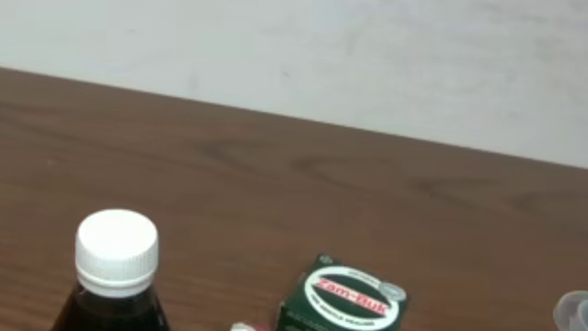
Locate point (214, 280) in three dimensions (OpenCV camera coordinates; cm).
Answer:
(-5.1, 7.3, 37.4)

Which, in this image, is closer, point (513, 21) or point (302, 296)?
point (302, 296)

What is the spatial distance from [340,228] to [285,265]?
7.1cm

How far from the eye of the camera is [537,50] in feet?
1.943

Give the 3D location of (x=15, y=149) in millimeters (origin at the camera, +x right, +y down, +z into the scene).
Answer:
(-222, -12, 464)

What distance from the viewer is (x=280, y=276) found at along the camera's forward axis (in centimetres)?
39.0

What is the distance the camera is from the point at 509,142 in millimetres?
636

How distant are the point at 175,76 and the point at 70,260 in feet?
0.924

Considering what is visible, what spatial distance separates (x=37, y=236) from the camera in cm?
37.5

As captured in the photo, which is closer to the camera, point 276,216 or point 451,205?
point 276,216

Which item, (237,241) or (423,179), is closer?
(237,241)

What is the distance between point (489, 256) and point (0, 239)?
0.352 meters

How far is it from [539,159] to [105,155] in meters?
0.441

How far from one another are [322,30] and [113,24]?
0.660ft

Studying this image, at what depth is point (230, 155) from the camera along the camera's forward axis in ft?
1.723

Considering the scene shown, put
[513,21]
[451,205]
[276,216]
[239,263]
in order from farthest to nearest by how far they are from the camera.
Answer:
[513,21], [451,205], [276,216], [239,263]

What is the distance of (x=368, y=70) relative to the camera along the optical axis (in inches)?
23.61

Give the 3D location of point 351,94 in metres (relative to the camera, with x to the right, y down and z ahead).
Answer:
(0.057, -0.069, 0.610)

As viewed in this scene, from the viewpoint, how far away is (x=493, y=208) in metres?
0.534

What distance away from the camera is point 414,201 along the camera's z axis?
519 mm

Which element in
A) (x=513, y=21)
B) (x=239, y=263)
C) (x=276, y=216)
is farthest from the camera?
(x=513, y=21)

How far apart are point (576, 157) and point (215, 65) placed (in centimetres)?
38.5

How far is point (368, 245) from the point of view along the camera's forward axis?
444 millimetres
